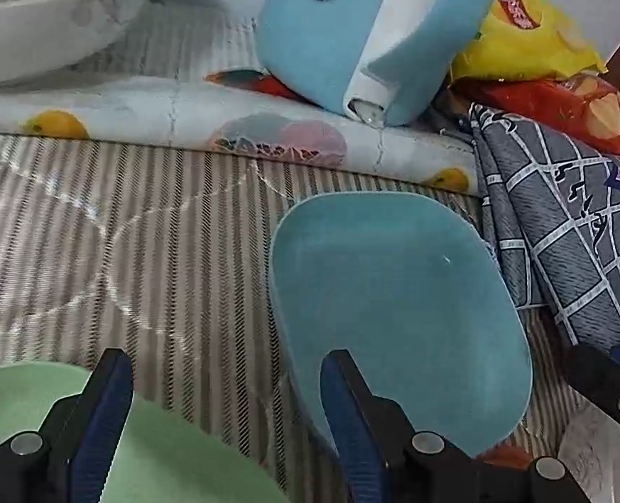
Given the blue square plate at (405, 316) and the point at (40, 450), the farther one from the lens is the blue square plate at (405, 316).
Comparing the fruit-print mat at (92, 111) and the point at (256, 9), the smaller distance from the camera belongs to the fruit-print mat at (92, 111).
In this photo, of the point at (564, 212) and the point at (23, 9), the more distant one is the point at (564, 212).
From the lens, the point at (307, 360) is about 19 centimetres away.
